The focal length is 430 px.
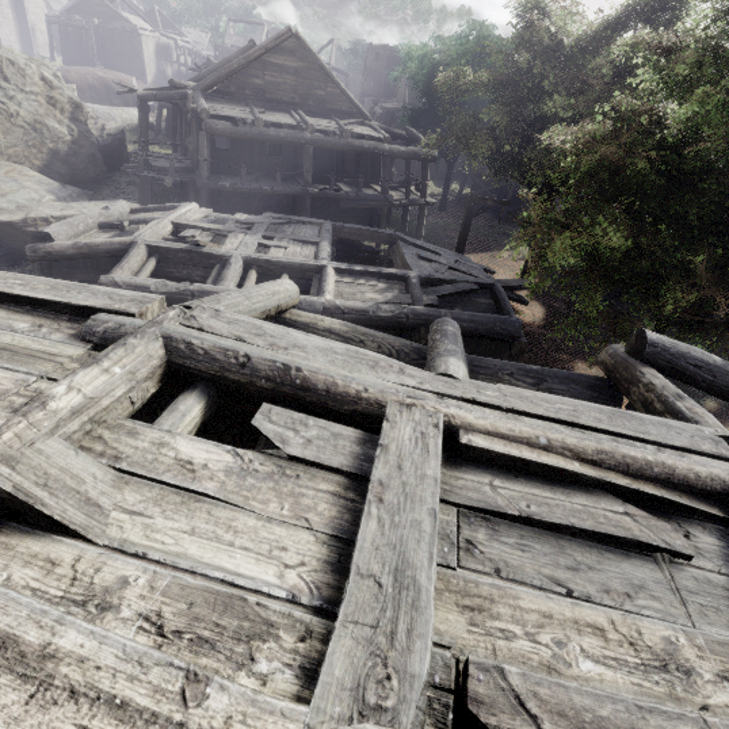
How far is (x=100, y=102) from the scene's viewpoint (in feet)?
137

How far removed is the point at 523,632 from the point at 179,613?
147 centimetres

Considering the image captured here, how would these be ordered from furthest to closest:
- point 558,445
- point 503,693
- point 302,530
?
point 558,445 > point 302,530 > point 503,693

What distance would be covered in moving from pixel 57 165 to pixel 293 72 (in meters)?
12.4

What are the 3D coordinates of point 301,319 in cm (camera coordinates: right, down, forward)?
(-83, -60, 585)

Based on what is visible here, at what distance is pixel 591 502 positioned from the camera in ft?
8.56

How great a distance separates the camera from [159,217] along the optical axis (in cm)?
1248

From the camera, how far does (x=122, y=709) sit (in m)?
1.37

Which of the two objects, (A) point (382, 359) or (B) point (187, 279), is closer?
(A) point (382, 359)

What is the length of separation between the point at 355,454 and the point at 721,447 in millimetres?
2705

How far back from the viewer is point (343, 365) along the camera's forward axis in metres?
3.34

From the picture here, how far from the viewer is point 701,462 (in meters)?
2.83

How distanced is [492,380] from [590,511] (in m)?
3.05

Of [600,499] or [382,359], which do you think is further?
[382,359]

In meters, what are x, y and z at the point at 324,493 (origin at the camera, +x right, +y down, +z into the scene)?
(-0.22, 0.73, 2.44)

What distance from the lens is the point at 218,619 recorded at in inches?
68.4

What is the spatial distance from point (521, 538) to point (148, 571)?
6.14 ft

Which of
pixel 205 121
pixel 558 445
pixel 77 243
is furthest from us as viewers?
pixel 205 121

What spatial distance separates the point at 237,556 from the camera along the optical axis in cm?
206

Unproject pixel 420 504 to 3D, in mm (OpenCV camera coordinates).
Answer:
(300, 736, 2252)

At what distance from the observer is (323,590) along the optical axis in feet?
6.44

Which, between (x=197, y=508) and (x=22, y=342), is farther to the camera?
(x=22, y=342)

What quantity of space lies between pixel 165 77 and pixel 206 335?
72.5m
